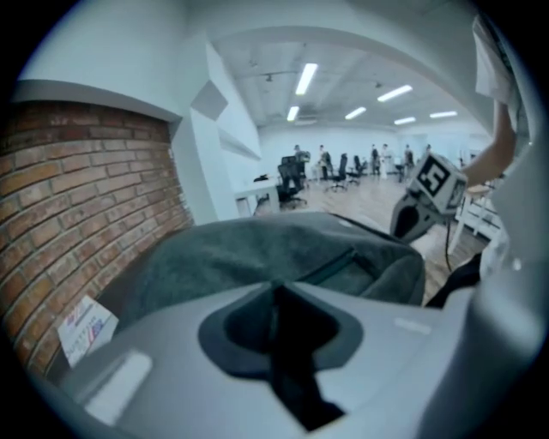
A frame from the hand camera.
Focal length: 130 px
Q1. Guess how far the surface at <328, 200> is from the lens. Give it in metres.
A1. Estimated at 2.968 metres.

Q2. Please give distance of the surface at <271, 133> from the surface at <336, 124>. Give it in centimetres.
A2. I'd say 252.3 centimetres.

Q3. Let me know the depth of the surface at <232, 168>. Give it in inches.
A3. 72.5 inches, roughly.

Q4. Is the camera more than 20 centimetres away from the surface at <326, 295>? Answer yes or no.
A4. No.

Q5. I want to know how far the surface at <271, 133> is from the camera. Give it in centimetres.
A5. 427.1 centimetres.

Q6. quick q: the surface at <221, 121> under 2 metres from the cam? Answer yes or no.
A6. Yes.

